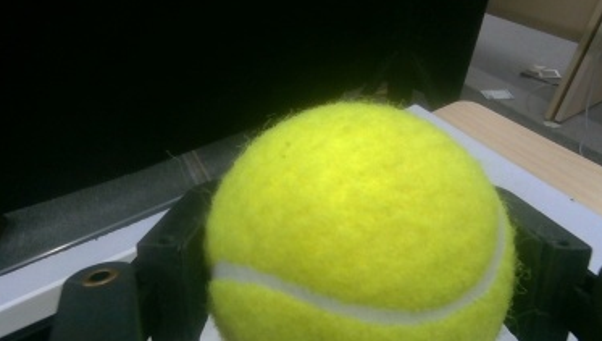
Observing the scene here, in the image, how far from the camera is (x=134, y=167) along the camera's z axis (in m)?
1.18

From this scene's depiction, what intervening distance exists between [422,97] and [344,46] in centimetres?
45.3

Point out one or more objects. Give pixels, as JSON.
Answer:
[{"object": "tennis ball", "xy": [357, 241]}]

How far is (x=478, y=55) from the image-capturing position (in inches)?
78.33

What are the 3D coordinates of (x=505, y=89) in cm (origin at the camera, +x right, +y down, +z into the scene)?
(101.4, -39.9, 169.4)

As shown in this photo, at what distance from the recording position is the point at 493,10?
60.24 inches

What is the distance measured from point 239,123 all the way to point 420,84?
2.388ft

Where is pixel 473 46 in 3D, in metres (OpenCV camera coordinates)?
(0.611, -0.439, 1.218)

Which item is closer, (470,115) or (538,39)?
(470,115)

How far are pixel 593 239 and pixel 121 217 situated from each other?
1256 mm

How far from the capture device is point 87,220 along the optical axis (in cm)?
119.3

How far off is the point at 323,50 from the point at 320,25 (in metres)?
0.09

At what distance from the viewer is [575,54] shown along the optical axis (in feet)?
4.25

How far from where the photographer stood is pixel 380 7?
1192mm

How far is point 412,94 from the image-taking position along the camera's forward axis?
1464 millimetres

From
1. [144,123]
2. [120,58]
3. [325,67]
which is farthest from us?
[325,67]

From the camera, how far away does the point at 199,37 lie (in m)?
1.00

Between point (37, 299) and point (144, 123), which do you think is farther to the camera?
point (144, 123)
